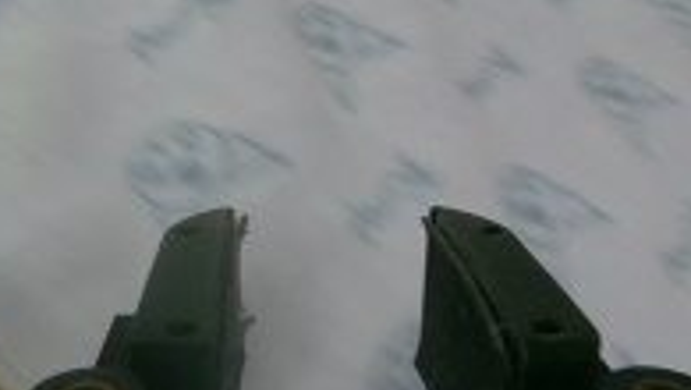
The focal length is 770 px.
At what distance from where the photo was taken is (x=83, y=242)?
139mm

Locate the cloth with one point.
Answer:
(572, 65)

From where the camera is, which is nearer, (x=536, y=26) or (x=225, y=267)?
(x=225, y=267)

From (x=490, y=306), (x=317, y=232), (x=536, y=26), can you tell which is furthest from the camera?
(x=536, y=26)

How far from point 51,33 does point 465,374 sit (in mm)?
127

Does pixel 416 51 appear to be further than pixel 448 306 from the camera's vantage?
Yes

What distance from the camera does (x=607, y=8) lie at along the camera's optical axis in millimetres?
250

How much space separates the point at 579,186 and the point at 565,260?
0.95 inches

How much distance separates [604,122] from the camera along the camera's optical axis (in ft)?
0.721

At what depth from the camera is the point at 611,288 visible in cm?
19.0

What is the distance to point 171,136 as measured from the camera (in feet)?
0.538

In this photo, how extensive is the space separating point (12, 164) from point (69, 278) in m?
0.029

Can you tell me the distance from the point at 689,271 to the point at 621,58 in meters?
0.070

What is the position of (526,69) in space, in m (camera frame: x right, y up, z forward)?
(0.049, 0.035, 0.221)

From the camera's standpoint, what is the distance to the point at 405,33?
0.209 meters

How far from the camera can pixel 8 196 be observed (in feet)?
0.461

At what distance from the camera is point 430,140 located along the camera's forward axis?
0.632 feet

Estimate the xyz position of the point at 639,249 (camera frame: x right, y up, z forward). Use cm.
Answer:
(7.2, -1.4, 19.9)
